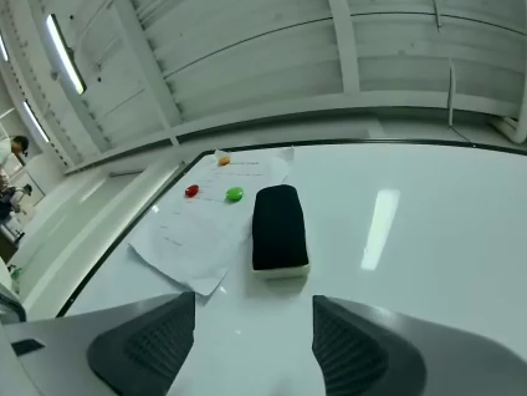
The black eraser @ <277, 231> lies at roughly 179 mm from the camera.
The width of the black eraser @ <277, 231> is 53 mm.
